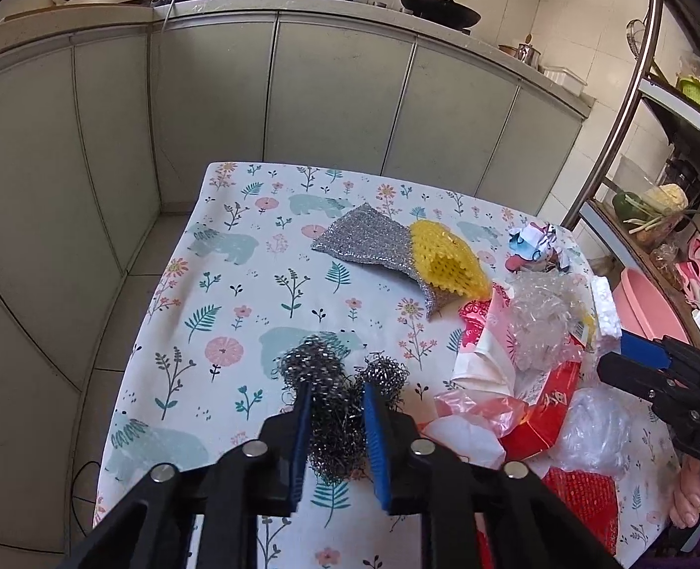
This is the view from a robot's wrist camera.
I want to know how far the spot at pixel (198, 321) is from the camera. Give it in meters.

0.181

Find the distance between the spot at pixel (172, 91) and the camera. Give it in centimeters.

67.5

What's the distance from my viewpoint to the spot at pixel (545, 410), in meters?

0.137

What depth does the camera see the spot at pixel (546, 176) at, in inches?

41.7

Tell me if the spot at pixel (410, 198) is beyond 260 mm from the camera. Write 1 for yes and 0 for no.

1

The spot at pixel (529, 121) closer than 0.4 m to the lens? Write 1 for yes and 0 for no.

0

